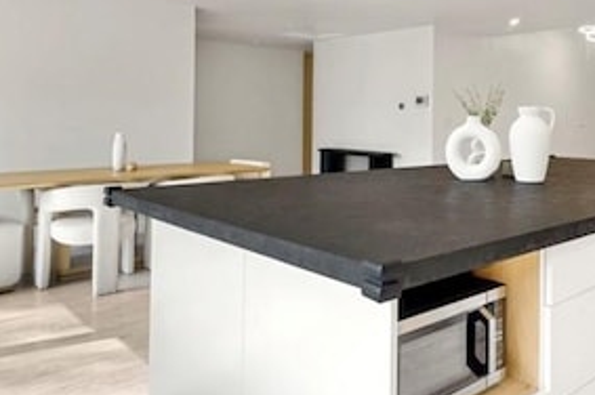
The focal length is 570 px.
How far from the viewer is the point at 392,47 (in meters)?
7.42

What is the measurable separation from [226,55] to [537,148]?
7072mm

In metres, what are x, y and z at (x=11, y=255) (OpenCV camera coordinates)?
(-1.80, 0.33, 4.25)

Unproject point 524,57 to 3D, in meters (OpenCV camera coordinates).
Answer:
(3.52, -2.16, 8.18)

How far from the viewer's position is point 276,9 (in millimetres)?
6051

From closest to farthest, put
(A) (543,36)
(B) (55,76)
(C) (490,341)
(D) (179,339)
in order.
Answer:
(C) (490,341)
(D) (179,339)
(B) (55,76)
(A) (543,36)

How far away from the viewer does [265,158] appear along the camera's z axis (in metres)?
9.29

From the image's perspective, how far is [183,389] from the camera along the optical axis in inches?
74.0

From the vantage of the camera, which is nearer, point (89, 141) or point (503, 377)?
point (503, 377)

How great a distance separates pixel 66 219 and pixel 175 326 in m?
2.71

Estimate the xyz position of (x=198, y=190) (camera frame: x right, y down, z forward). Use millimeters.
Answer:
(-310, -40, 2024)

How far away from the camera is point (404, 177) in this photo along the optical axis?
242 cm

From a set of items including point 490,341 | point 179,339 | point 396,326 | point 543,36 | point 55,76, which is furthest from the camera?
point 543,36

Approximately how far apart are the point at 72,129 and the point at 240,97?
3.49m

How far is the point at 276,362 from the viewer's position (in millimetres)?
1457

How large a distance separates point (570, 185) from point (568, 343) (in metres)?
0.80

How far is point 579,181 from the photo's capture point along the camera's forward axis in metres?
2.21

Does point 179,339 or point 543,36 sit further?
point 543,36

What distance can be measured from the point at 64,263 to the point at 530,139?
3570 mm

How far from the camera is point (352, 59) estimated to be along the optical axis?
807cm

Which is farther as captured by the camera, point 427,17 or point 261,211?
point 427,17

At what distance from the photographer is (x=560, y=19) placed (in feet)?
20.0

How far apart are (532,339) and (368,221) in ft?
1.75
